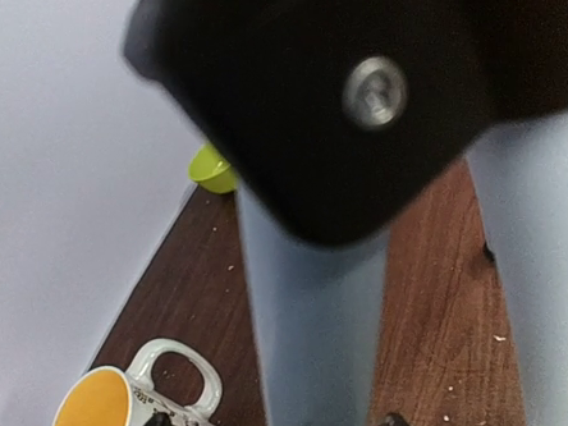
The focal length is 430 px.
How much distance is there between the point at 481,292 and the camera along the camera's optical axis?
301 mm

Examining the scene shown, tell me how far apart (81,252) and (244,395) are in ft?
1.024

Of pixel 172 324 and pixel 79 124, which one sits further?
pixel 79 124

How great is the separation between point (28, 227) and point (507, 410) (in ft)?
1.736

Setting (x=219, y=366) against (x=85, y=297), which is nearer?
(x=219, y=366)

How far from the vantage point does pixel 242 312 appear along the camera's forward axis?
420mm

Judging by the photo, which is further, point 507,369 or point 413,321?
point 413,321

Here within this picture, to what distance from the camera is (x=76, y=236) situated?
1.706 feet

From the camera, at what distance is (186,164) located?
679mm

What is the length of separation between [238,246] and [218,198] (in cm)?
11.9

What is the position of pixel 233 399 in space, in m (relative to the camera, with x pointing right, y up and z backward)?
(-0.043, -0.162, -0.349)

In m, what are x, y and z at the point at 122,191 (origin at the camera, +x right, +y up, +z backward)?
(-0.230, 0.031, -0.583)

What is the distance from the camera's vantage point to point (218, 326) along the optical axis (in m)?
0.422

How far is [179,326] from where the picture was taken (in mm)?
452

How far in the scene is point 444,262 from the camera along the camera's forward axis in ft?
1.107

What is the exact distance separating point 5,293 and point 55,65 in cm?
30.9

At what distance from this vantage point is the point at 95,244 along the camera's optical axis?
0.542 meters

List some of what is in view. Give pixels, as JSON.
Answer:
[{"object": "bowl", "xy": [213, 168]}, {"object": "grey leg", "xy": [317, 328]}]
